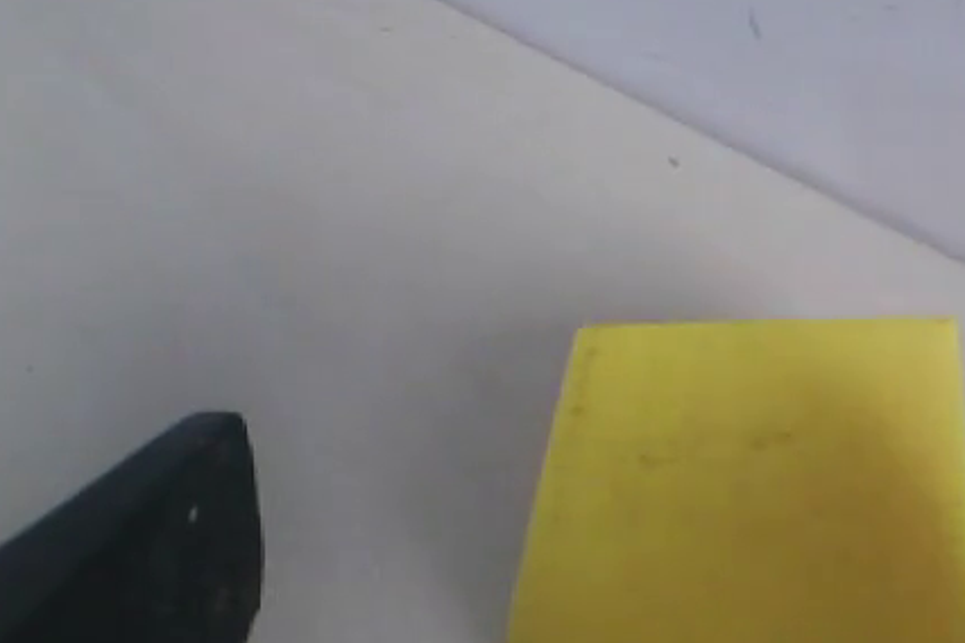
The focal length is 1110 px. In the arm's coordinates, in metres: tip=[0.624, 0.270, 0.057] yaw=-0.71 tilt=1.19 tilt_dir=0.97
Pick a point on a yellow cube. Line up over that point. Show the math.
Yellow cube: pixel (746, 526)
Where the gripper would land: (676, 585)
Offset right in the picture: about 0.010 m
Offset up in the picture: about 0.007 m
Picture right, in the arm's axes = (cos(yaw), sin(yaw)) = (cos(-0.71), sin(-0.71)) = (0.758, -0.652)
Picture up, in the arm's axes = (-sin(yaw), cos(yaw)) = (0.652, 0.758)
Move = offset right * picture right + offset up * picture up = 0.010 * (0.758, -0.652) + 0.007 * (0.652, 0.758) = (0.012, -0.001) m
New position = tip + move = (0.624, 0.270) + (0.012, -0.001) = (0.636, 0.269) m
Length of the move = sqrt(0.012^2 + (-0.001)^2) = 0.012 m
Lined up to begin with (within 0.02 m)? 0.012 < 0.02, so yes
